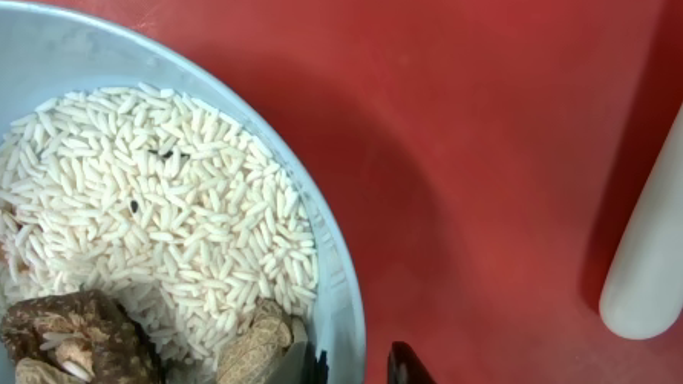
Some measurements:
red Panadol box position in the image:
Red Panadol box not visible
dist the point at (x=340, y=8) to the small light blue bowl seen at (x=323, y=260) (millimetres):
60
